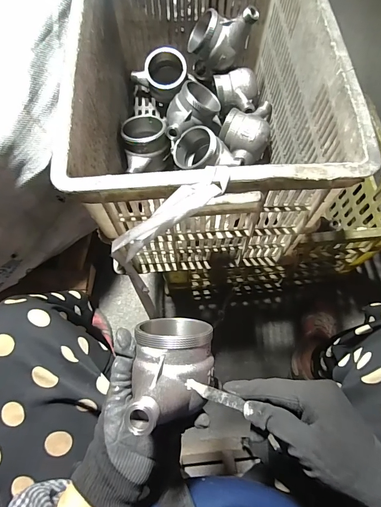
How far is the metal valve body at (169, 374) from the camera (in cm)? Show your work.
Edge pixels: (150, 319), (150, 433)
True size ≈ 10.4 cm
Apparent size = 433 − 319 = 114 px
Focal length ≈ 320 px
Distance from the camera = focal length × true size / apparent size = 320 × 10.4 / 114 = 29.2 cm
